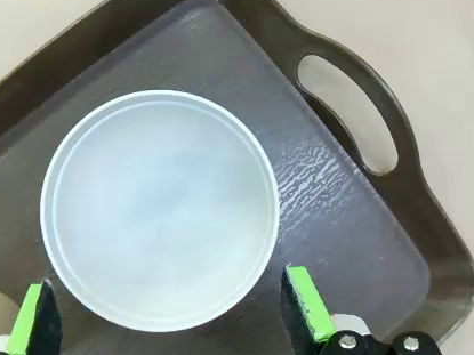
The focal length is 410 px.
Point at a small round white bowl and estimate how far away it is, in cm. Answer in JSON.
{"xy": [159, 209], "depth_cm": 23.4}
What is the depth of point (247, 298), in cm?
23.5
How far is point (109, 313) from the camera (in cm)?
18.5
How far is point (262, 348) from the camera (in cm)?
23.0
